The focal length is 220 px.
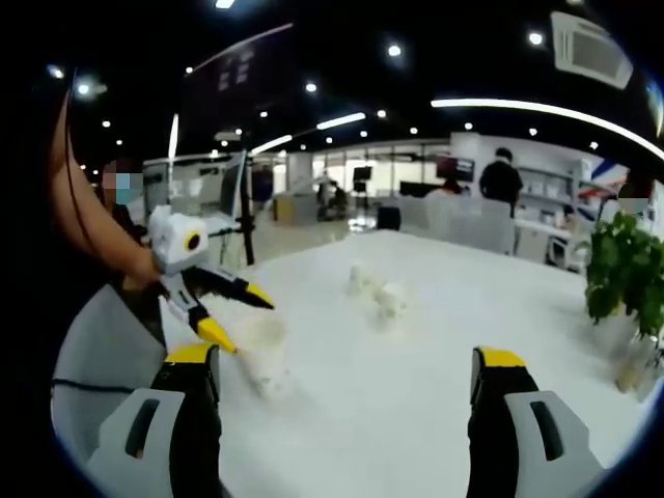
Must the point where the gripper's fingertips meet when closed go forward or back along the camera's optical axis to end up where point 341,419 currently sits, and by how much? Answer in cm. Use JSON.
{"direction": "forward", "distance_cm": 8.9}

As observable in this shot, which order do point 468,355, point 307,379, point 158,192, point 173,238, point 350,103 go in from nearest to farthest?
point 173,238
point 307,379
point 468,355
point 350,103
point 158,192

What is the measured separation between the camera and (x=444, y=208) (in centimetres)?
110.4

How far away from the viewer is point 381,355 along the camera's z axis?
13.26 inches

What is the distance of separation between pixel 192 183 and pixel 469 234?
21.340 feet

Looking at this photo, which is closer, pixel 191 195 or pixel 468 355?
pixel 468 355

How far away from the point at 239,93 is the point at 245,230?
528 mm

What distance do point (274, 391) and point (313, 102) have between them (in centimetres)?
451.5

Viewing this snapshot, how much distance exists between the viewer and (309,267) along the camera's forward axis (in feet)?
2.382

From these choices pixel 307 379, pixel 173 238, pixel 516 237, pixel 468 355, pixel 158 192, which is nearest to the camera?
pixel 173 238

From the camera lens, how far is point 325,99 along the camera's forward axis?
3385 mm

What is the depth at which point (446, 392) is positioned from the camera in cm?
24.3

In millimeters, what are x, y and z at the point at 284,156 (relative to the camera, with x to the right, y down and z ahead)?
(-1592, -2639, 5477)

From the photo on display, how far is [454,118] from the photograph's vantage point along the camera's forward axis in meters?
3.733

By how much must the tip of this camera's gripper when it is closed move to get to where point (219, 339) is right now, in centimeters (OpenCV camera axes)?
(-14.6, 4.0, 7.1)

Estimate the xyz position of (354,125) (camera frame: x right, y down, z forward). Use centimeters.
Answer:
(31.1, -347.4, 527.8)

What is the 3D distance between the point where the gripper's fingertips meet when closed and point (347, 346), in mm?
259

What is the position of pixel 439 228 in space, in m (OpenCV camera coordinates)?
(0.534, -0.130, 1.132)

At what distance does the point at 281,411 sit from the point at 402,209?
2.354 meters

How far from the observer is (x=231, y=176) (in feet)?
2.264

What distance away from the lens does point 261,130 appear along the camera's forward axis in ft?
15.592

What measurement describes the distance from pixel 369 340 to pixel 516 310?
0.397 meters

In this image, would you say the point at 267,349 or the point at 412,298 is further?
the point at 412,298

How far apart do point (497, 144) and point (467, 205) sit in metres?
4.323

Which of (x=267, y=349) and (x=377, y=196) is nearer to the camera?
(x=267, y=349)

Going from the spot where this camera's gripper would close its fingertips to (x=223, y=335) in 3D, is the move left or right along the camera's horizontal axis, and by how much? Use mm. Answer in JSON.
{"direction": "left", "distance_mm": 143}

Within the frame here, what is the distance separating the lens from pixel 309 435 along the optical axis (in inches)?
7.53
